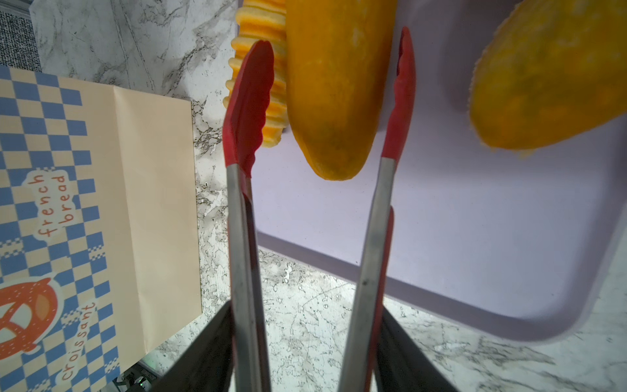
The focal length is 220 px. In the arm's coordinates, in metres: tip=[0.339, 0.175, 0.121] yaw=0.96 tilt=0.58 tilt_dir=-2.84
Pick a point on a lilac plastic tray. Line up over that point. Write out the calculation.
Lilac plastic tray: at (475, 237)
Going straight down, the gripper lands at: (306, 315)
Offset right in the image ≈ 0.076 m
Offset up in the image ≈ 0.014 m
Image right, in the arm's axes = (cos(yaw), sin(yaw)) = (cos(0.96), sin(0.96)) = (0.574, 0.819)
Image up, in the arm's axes = (-sin(yaw), cos(yaw)) = (-0.819, 0.574)
Move = offset right * image right + offset up * image up = 0.076 * (0.574, 0.819) + 0.014 * (-0.819, 0.574) = (0.032, 0.070) m
Target = tip + move = (0.339, 0.175) + (0.032, 0.070) = (0.371, 0.245) m
Length of the move = sqrt(0.032^2 + 0.070^2) = 0.077 m
Lined up before the move (within 0.02 m)? 0.077 >= 0.02, so no
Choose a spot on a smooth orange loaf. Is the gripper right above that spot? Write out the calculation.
Smooth orange loaf: at (334, 85)
Going straight down, the gripper lands at: (306, 315)
Offset right in the image ≈ -0.005 m (measured parallel to the ground, though from here the point appears right of the landing spot)
Offset up in the image ≈ 0.101 m
Image right, in the arm's axes = (cos(yaw), sin(yaw)) = (cos(0.96), sin(0.96)) = (0.574, 0.819)
Image up, in the arm's axes = (-sin(yaw), cos(yaw)) = (-0.819, 0.574)
Move = offset right * image right + offset up * image up = -0.005 * (0.574, 0.819) + 0.101 * (-0.819, 0.574) = (-0.086, 0.054) m
Target = tip + move = (0.339, 0.175) + (-0.086, 0.054) = (0.253, 0.229) m
Length of the move = sqrt((-0.086)^2 + 0.054^2) = 0.102 m
Lined up (within 0.02 m)? 0.102 >= 0.02, so no
